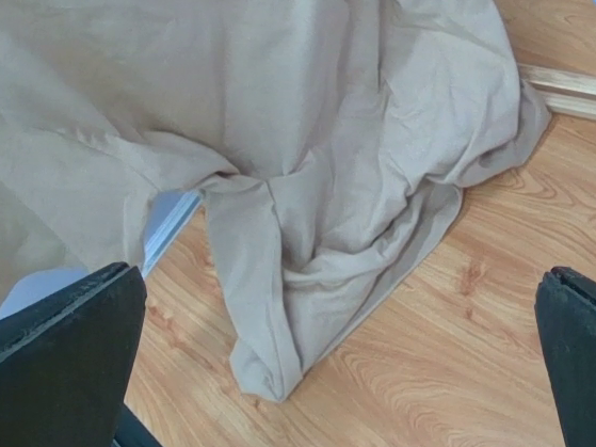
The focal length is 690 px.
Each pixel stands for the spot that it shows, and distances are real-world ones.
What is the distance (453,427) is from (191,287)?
319 mm

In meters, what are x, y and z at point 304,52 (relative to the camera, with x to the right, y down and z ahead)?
(0.006, -0.137, 0.550)

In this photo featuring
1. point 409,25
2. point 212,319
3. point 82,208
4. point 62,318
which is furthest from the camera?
point 212,319

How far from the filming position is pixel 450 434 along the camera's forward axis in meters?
0.532

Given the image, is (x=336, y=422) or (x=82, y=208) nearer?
(x=82, y=208)

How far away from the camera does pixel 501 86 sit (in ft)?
1.872

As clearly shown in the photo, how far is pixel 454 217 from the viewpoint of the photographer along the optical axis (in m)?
0.613

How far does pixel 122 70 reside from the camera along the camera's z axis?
1.609ft

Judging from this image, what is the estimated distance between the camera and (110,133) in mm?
500

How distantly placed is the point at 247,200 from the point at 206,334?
0.517ft

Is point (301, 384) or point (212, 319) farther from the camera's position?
point (212, 319)

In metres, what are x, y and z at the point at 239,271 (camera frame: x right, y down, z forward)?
(-0.052, 0.044, 0.636)

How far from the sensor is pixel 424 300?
593mm

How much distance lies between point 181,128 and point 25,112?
0.125 meters

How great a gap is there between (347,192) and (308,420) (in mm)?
204

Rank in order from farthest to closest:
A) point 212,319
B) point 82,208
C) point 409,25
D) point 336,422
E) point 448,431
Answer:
1. point 212,319
2. point 409,25
3. point 336,422
4. point 448,431
5. point 82,208

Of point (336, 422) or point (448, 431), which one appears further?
point (336, 422)

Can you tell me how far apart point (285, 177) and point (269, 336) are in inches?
5.62

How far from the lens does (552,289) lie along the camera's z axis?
0.135 metres

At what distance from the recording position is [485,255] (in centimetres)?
58.3

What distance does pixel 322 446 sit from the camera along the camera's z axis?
580 mm

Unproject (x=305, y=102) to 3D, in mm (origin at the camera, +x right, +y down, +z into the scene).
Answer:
(7, -101, 575)

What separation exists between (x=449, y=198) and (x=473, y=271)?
0.246 ft
